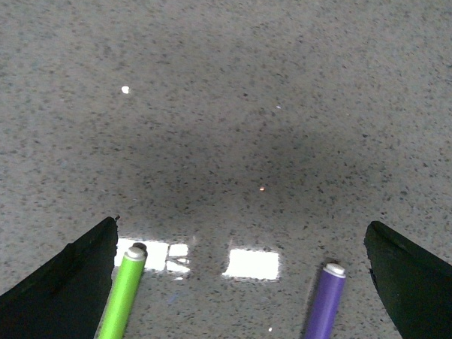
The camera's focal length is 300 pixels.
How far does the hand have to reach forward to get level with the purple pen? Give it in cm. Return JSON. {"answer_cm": 5.6}
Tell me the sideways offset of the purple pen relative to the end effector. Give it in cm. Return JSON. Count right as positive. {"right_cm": 7.2}
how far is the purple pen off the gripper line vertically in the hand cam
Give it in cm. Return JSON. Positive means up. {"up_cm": -9.7}
